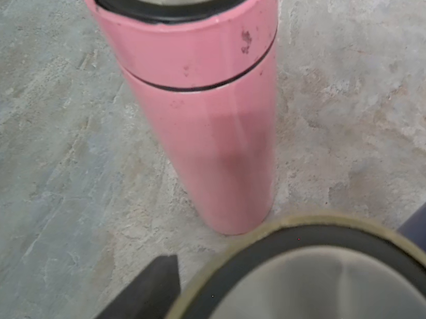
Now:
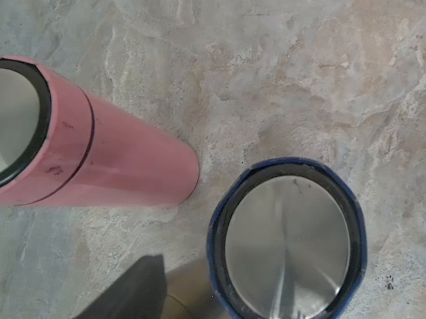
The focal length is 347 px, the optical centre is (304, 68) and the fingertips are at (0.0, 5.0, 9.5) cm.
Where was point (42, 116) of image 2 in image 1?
out of view
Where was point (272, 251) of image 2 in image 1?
out of view
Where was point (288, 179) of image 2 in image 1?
out of view
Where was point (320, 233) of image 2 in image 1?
out of view
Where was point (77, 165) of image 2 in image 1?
[257, 59]
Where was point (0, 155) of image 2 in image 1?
out of view
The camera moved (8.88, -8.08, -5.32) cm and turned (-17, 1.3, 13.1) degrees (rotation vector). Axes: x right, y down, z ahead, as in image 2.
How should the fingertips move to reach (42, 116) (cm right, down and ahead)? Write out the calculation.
In image 1: out of view, so can't triangulate
Depth ≈ 15.5 cm
Right of the camera = (x - centre x) * depth / focal length = (42 - 304) * 15.5 / 347 = -11.7 cm
Down from the camera = (y - centre y) * depth / focal length = (116 - 68) * 15.5 / 347 = 2.1 cm
Offset = (right, down, depth) - fingertips = (-11.7, 2.1, 15.5) - (0.0, 5.0, 9.5) = (-11.7, -2.9, 6.0) cm
Is that point where the fingertips would close? no
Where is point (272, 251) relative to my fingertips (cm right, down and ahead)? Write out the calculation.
In image 1: out of view, so can't triangulate
Depth ≈ 13.4 cm
Right of the camera ≈ -1.2 cm
Down from the camera ≈ 6.6 cm
Offset = (right, down, depth) - fingertips = (-1.2, 6.6, 13.4) - (0.0, 5.0, 9.5) = (-1.2, 1.6, 3.9) cm
Is that point where the fingertips would close? no
